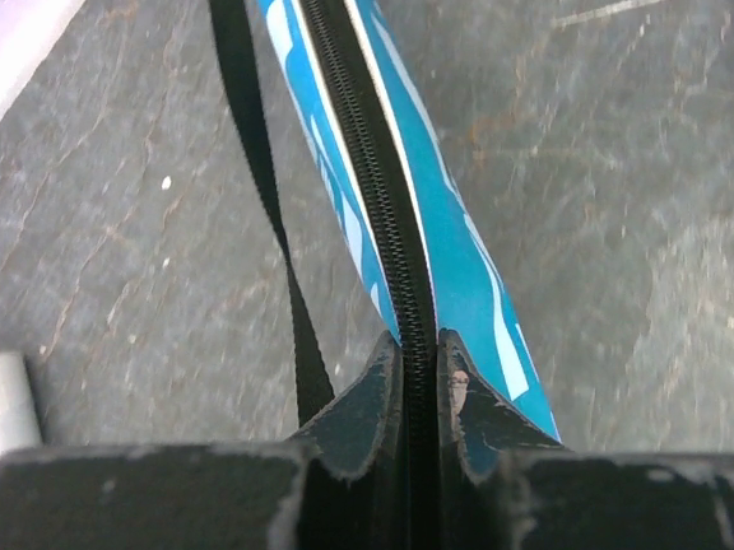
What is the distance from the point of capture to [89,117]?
0.425m

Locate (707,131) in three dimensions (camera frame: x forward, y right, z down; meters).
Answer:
(0.280, 0.186, -0.078)

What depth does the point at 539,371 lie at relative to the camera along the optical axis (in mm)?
307

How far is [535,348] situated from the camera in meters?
0.309

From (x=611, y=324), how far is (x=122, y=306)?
0.327 m

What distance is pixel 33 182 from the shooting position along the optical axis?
0.441 m

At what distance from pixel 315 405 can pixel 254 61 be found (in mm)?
231

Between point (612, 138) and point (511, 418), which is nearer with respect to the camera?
point (511, 418)

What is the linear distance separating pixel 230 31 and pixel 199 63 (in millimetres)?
31

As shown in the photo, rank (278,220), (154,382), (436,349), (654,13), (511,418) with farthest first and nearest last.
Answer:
(154,382), (278,220), (654,13), (436,349), (511,418)

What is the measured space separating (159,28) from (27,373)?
26.6 centimetres

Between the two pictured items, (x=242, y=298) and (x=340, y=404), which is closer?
(x=340, y=404)

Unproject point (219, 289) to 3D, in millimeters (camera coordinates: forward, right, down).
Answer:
(382, -97, 10)

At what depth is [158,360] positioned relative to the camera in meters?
0.397

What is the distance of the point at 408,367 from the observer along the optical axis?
0.114m

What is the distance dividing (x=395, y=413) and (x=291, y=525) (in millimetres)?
60

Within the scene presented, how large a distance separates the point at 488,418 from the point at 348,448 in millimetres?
24

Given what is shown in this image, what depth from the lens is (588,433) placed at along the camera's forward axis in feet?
0.975

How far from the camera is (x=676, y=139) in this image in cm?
28.6

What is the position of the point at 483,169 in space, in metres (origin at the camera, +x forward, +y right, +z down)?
(0.322, 0.070, -0.063)

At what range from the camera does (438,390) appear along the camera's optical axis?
0.328ft

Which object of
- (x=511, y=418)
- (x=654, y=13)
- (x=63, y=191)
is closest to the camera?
(x=511, y=418)

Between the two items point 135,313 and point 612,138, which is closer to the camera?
point 612,138
